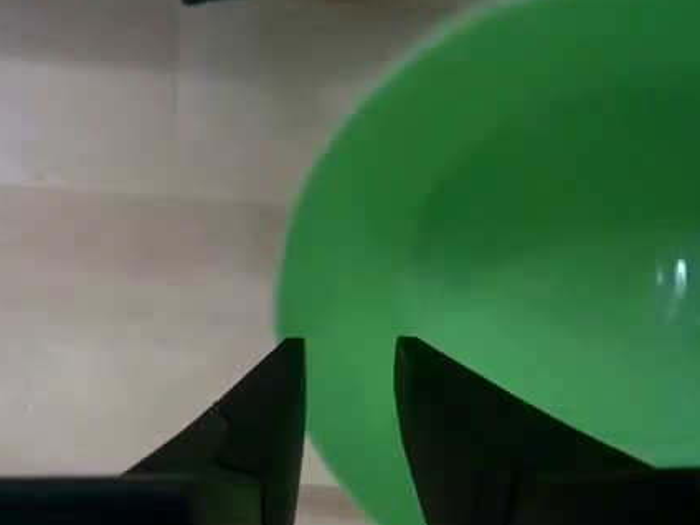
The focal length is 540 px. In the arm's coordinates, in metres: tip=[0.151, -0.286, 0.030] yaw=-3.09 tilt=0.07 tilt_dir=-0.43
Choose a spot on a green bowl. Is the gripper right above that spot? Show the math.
Green bowl: at (567, 218)
Spot straight below the gripper: (360, 308)
Gap right in the image ~ 0.051 m
Gap up in the image ~ 0.024 m
Image right, in the arm's axes = (cos(yaw), sin(yaw)) = (cos(-3.09), sin(-3.09)) = (-0.999, -0.052)
Image up, in the arm's axes = (-sin(yaw), cos(yaw)) = (0.052, -0.999)
Move = gap right * image right + gap up * image up = 0.051 * (-0.999, -0.052) + 0.024 * (0.052, -0.999) = (-0.050, -0.027) m
Goal = tip + move = (0.151, -0.286) + (-0.050, -0.027) = (0.101, -0.313) m
Distance to move = sqrt((-0.050)**2 + (-0.027)**2) = 0.057 m
Lined up (within 0.02 m)? 0.057 >= 0.02, so no
